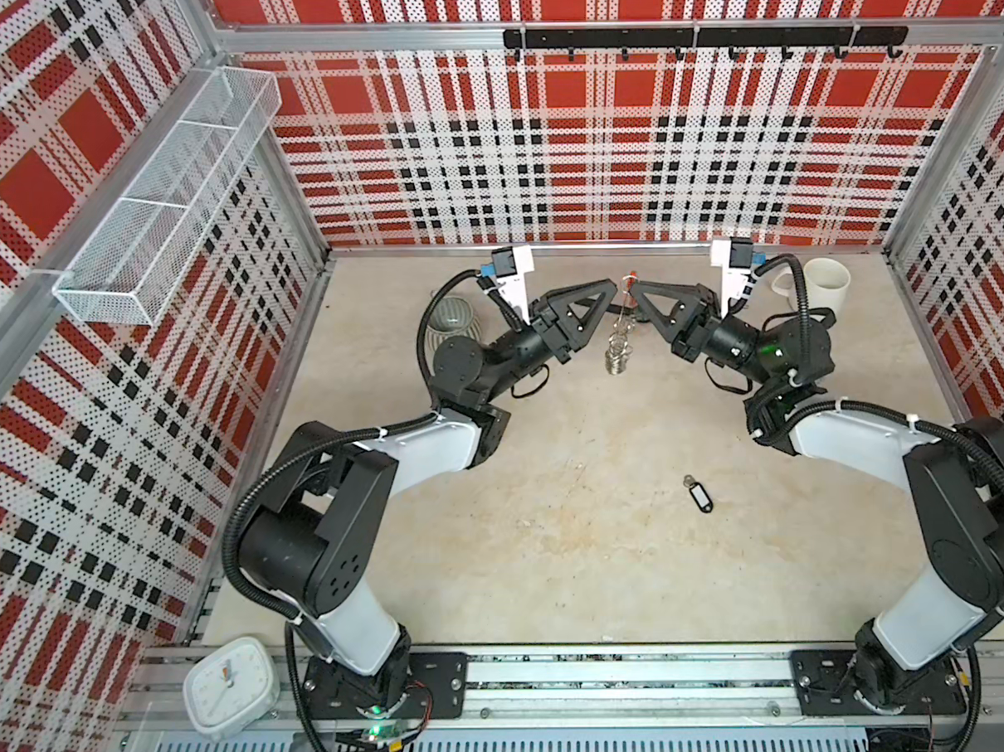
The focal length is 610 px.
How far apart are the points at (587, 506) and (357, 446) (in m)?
0.467
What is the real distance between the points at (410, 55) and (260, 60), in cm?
23.8
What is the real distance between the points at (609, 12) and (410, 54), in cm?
32.2
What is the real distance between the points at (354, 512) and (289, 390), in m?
0.660
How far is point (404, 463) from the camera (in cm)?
54.6
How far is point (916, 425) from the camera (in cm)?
53.2
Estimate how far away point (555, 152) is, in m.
1.133
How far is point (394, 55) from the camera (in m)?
0.972
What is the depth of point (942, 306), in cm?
113.0
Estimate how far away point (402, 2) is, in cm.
90.3
